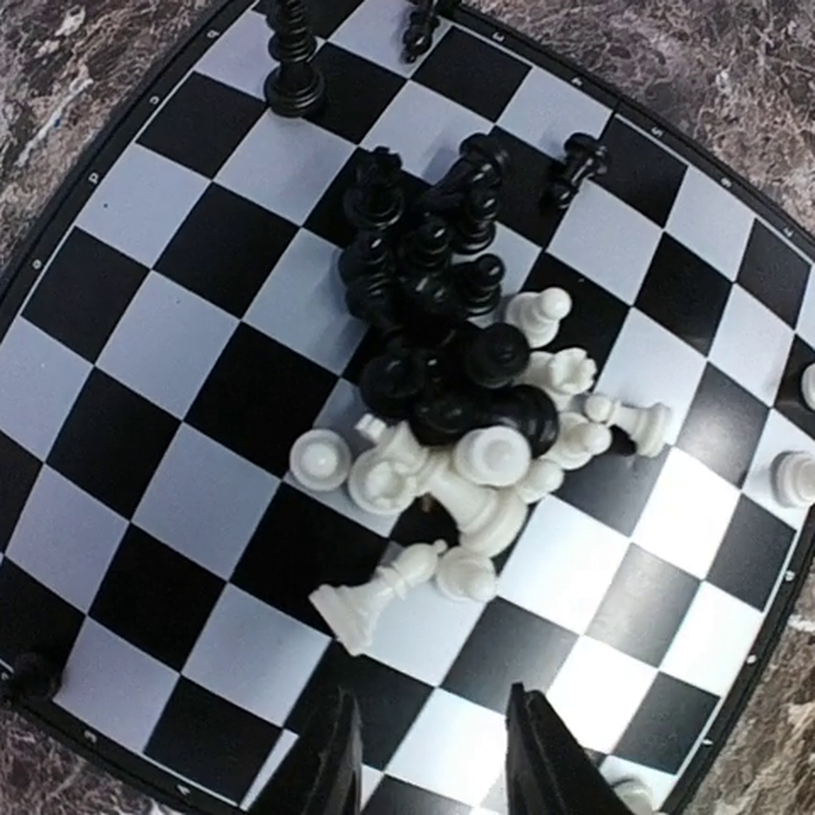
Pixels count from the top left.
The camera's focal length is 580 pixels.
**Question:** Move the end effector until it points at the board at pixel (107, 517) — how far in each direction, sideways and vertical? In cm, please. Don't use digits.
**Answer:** left by nine centimetres, up by zero centimetres

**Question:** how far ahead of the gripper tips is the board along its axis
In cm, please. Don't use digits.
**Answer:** six centimetres

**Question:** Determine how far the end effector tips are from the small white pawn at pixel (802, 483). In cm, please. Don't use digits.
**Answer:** fifteen centimetres

